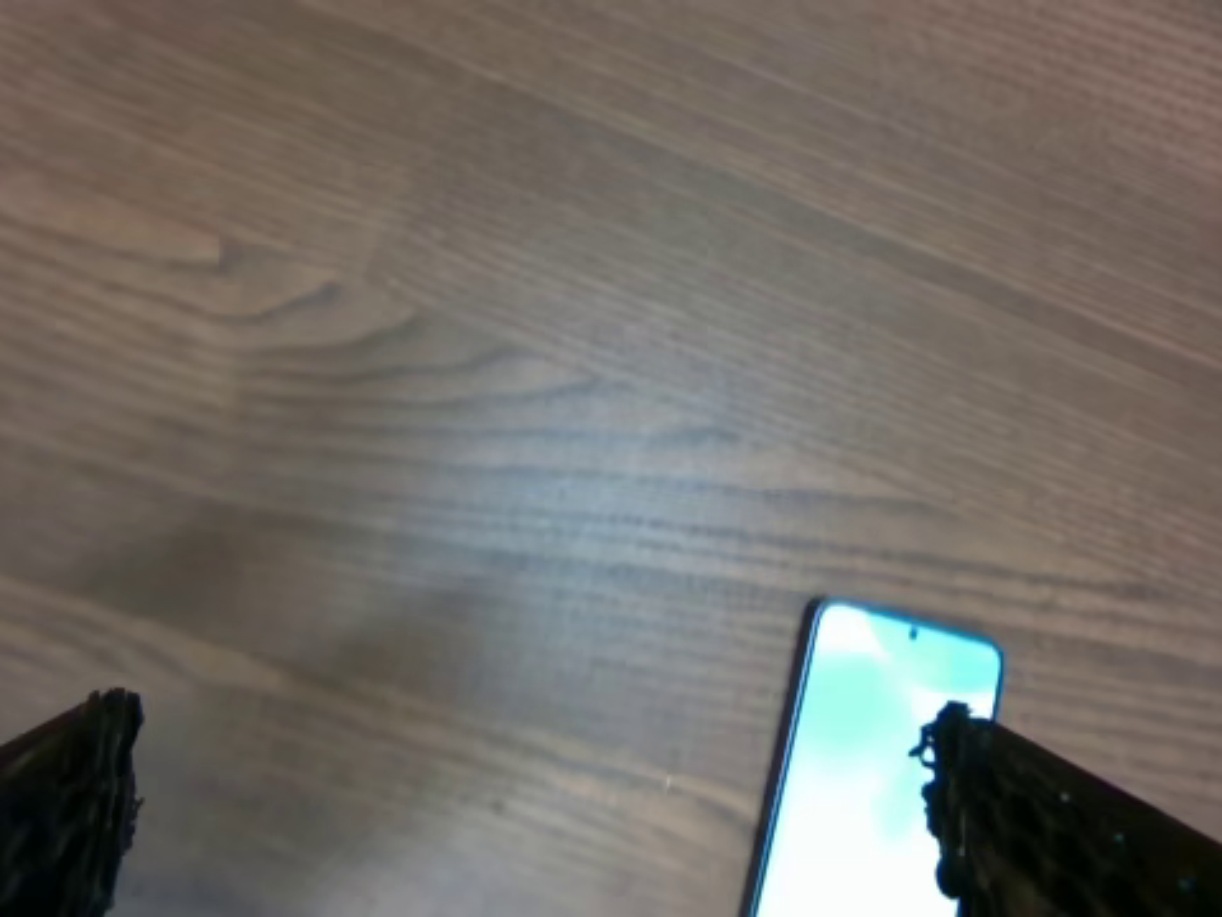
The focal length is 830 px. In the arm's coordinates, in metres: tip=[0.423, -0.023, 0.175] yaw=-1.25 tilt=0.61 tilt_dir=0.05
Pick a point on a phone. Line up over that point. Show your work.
Phone: pixel (846, 854)
Going straight down, the gripper lands at: (439, 628)
Offset right in the picture ≈ 0.140 m
Offset up in the picture ≈ -0.076 m
Picture right, in the arm's axes = (cos(yaw), sin(yaw)) = (cos(-1.25), sin(-1.25)) = (0.315, -0.949)
Picture up, in the arm's axes = (-sin(yaw), cos(yaw)) = (0.949, 0.315)
Move = offset right × picture right + offset up × picture up = 0.140 × (0.315, -0.949) + (-0.076) × (0.949, 0.315) = (-0.028, -0.157) m
New position = tip + move = (0.423, -0.023) + (-0.028, -0.157) = (0.395, -0.180) m
Distance to move = √((-0.028)² + (-0.157)²) = 0.159 m
Already lined up (within 0.02 m)? 0.159 ≥ 0.02, so no
